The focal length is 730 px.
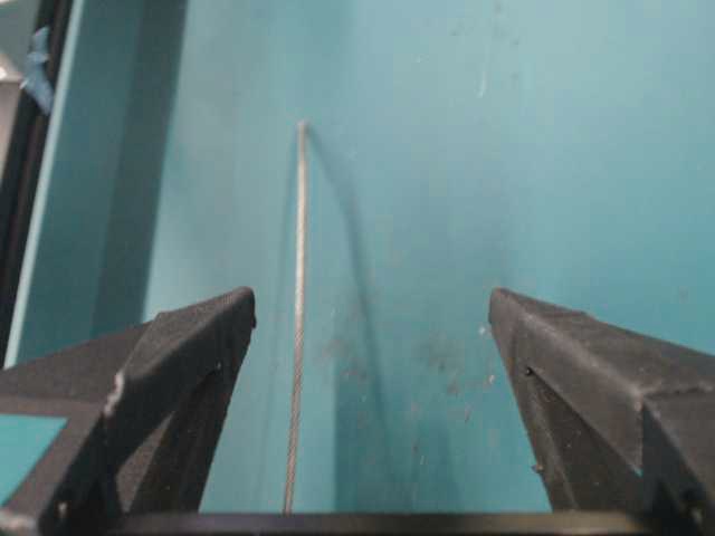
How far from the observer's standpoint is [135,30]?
231 millimetres

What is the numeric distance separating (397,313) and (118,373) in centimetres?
12.2

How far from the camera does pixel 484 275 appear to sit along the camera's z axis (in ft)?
0.689

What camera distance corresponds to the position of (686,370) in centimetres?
9.3

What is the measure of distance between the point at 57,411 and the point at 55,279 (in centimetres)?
13.7

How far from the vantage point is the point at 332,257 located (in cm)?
21.1

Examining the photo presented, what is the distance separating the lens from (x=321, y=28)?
0.763ft

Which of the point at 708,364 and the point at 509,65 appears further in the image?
the point at 509,65

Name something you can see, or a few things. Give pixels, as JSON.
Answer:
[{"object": "wire", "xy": [298, 334]}]

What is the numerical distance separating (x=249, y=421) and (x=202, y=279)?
43 mm

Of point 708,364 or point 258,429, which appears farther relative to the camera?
point 258,429

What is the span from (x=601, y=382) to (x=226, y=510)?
12.5cm

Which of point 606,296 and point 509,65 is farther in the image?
point 509,65

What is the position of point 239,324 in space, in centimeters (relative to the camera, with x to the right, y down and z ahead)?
(-2.2, 0.9, 14.2)

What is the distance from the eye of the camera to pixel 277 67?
8.99 inches

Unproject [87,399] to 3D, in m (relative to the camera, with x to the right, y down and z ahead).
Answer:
(-0.031, 0.014, 0.084)

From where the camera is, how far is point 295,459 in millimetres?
191

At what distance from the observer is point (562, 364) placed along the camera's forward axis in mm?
109
